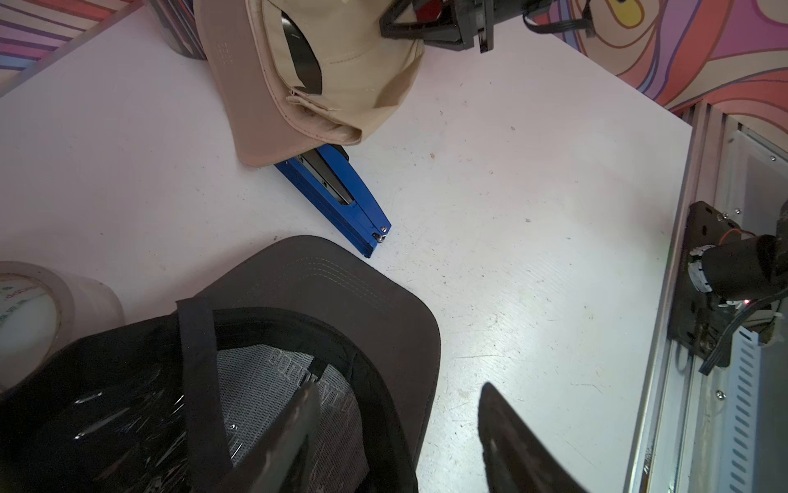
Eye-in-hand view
Input: Measured from the gripper fingertips, where does the tape roll sit? Use centimeters and the camera axes x right, y down, z forward, and give x, y, z.
Output: (-22.7, -0.9, 10.3)
